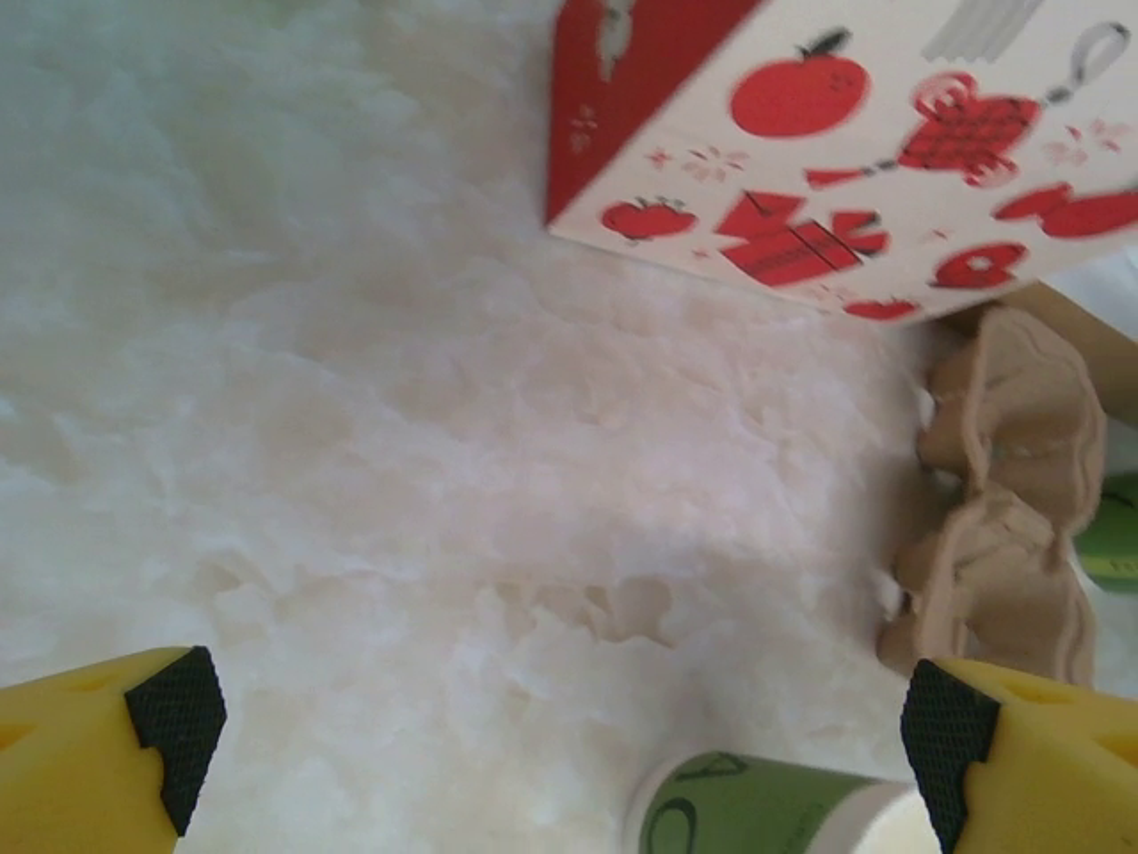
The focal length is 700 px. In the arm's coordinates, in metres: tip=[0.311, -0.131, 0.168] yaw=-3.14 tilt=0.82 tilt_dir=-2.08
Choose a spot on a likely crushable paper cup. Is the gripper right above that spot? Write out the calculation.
Likely crushable paper cup: pixel (713, 801)
Going straight down, the gripper lands at: (340, 635)
Gap right in the picture ≈ 0.110 m
Gap up in the picture ≈ -0.050 m
Picture right, in the arm's axes = (cos(yaw), sin(yaw)) = (cos(-3.14), sin(-3.14)) = (-1.000, -0.002)
Picture up, in the arm's axes = (-sin(yaw), cos(yaw)) = (0.002, -1.000)
Move = gap right × picture right + gap up × picture up = 0.110 × (-1.000, -0.002) + (-0.050) × (0.002, -1.000) = (-0.110, 0.050) m
Target = tip + move = (0.311, -0.131) + (-0.110, 0.050) = (0.201, -0.081) m
Length of the move = √((-0.110)² + 0.050²) = 0.121 m
Lined up (within 0.02 m)? 0.121 ≥ 0.02, so no
